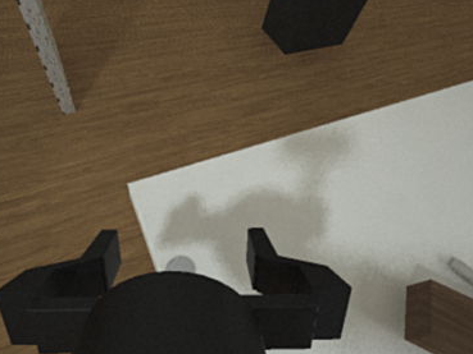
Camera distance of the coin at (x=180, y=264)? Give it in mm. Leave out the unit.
211
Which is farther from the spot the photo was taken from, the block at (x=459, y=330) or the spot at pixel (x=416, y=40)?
spot at pixel (x=416, y=40)
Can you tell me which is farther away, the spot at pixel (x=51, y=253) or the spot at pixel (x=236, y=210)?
spot at pixel (x=51, y=253)
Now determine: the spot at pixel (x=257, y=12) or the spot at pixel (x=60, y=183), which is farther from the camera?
spot at pixel (x=257, y=12)
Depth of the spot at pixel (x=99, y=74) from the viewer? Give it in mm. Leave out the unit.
1498
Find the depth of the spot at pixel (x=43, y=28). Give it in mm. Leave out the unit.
969
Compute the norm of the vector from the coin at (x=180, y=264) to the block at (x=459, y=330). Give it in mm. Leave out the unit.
193
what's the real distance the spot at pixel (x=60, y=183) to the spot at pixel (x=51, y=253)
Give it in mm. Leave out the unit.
298
